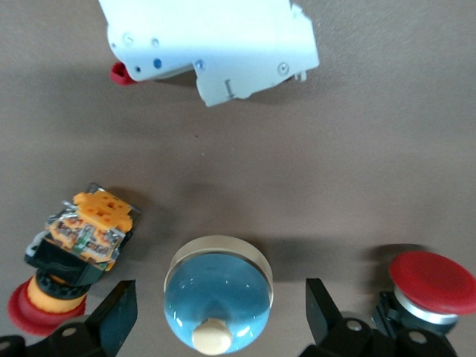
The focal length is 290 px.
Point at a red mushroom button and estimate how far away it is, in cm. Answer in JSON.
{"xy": [431, 286], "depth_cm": 13.3}
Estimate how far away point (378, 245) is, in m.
0.164
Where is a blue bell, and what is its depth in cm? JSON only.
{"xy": [217, 297], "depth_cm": 14.0}
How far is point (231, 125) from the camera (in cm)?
14.3
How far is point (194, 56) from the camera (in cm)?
9.9
